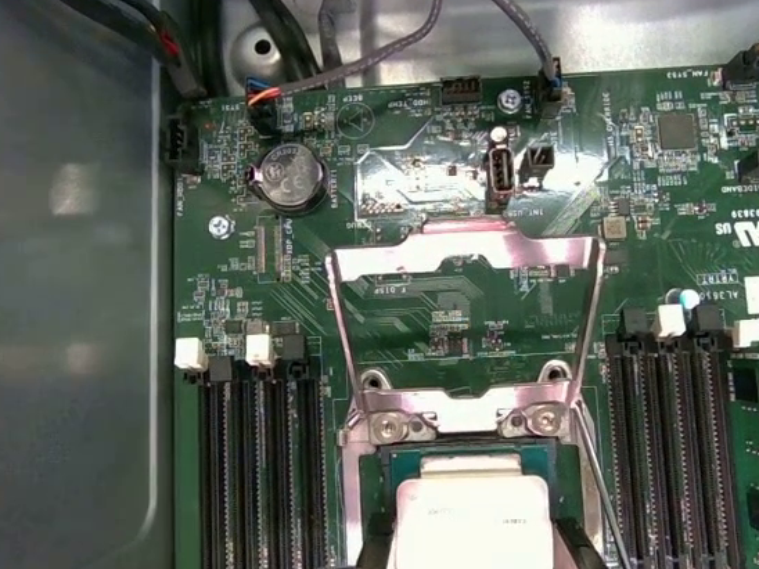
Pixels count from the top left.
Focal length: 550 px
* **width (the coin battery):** 2.1 cm
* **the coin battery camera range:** 17.1 cm
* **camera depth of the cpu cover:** 12.1 cm
